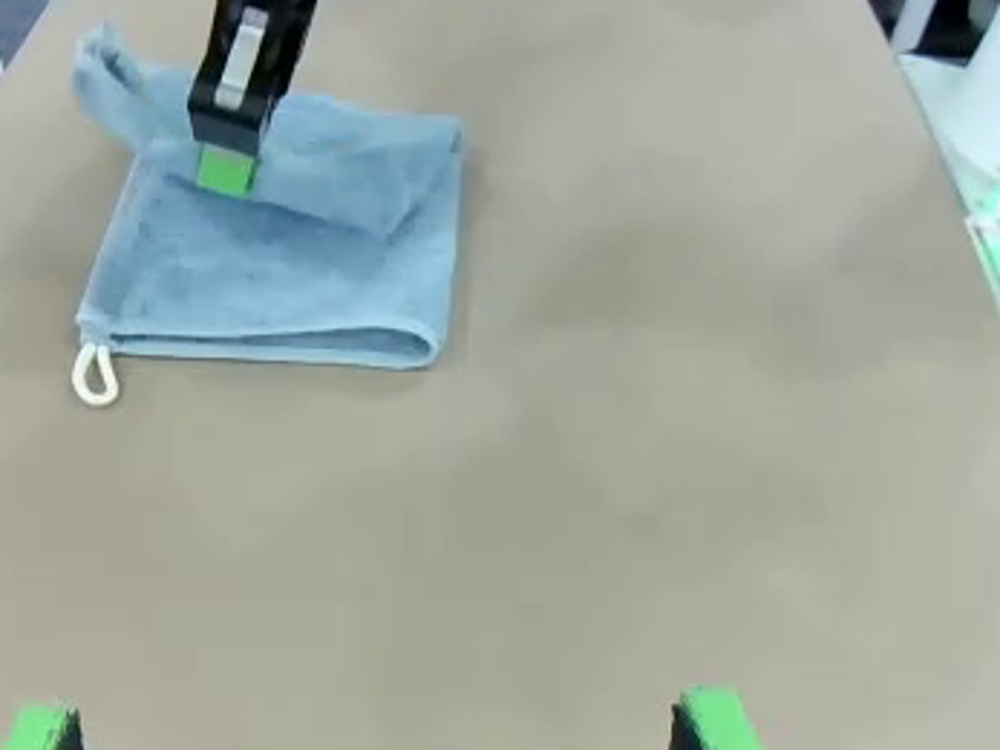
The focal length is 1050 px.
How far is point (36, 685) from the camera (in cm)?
37.4
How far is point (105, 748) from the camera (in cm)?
36.0
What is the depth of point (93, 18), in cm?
65.0
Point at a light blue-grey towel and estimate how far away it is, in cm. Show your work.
Position in the image: (327, 266)
Opposite edges: (121, 192), (457, 210)
Span in pixels = √((457 − 121)² + (210 − 192)²) = 336 px
True span ≈ 17.7 cm
Depth = focal length × true span ÷ span in pixels = 1050 × 17.7 ÷ 336 = 55.3 cm
